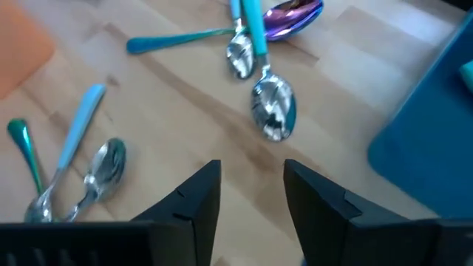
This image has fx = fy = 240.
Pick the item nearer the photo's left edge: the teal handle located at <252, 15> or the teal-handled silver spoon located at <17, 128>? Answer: The teal-handled silver spoon.
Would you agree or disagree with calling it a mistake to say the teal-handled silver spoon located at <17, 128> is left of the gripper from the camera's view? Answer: Disagree.
